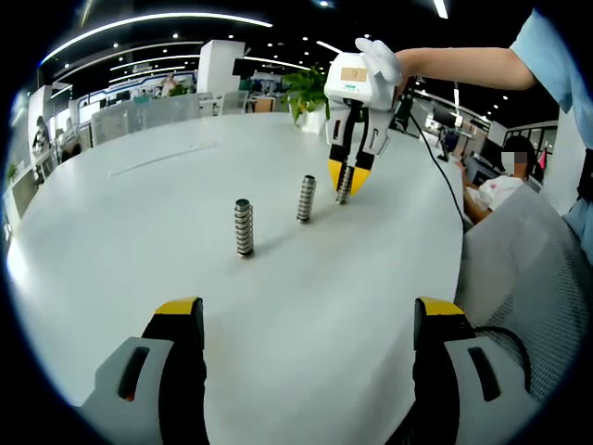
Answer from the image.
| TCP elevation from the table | 28 mm |
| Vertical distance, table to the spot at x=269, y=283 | 0 mm |
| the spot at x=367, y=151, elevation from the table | 86 mm |
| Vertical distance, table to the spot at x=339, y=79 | 163 mm |
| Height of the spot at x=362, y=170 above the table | 60 mm |
